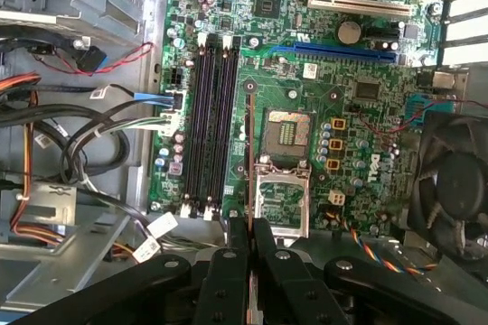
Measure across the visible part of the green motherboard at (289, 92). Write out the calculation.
True span ≈ 23.0 cm
Endpoints: (162, 75), (417, 109)
Span in the image = √((417 − 162)² + (109 − 75)²) = 257 px
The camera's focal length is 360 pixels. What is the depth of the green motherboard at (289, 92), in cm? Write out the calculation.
Distance from the camera = focal length × true span / span in the image = 360 × 23.0 / 257 = 32.2 cm
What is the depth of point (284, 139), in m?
0.320
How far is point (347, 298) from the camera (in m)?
0.102
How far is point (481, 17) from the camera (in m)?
0.272
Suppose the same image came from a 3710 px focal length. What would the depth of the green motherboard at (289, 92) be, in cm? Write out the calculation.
Distance from the camera = focal length × true span / span in the image = 3710 × 23.0 / 257 = 332.0 cm
